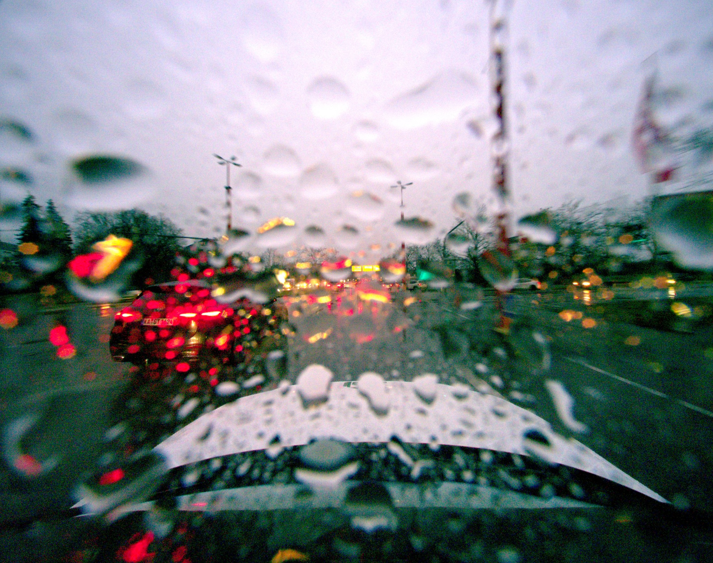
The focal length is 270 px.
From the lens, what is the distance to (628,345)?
601 cm

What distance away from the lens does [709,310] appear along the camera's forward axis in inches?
386

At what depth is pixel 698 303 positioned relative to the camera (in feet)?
39.9

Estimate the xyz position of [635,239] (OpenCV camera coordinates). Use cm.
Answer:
(647, -94, 630)

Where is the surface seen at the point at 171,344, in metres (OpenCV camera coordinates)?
(-2.53, 0.84, 3.54)

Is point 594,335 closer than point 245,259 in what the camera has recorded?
Yes

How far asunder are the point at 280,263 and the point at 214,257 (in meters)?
5.96

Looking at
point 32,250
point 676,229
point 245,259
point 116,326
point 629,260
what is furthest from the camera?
point 32,250

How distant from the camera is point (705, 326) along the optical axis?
738 cm

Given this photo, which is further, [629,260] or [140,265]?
[140,265]

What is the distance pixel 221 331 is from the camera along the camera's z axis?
4477mm

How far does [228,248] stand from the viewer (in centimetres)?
2411

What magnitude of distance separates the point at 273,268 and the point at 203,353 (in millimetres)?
23704

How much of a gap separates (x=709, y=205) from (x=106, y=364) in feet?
59.0

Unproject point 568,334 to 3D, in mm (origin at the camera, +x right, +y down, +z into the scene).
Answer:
(5594, 1465, 7194)

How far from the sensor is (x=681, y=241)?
1023 cm

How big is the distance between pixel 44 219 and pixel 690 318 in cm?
8938

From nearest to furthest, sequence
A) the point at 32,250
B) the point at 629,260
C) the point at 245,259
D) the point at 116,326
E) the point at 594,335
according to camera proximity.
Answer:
the point at 116,326 → the point at 629,260 → the point at 594,335 → the point at 245,259 → the point at 32,250

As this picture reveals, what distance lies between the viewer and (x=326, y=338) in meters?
7.08

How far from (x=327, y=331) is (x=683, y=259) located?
259 feet

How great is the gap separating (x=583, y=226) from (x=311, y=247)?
46.6 m

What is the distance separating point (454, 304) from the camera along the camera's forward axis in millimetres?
36746

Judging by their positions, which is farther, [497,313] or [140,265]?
[140,265]
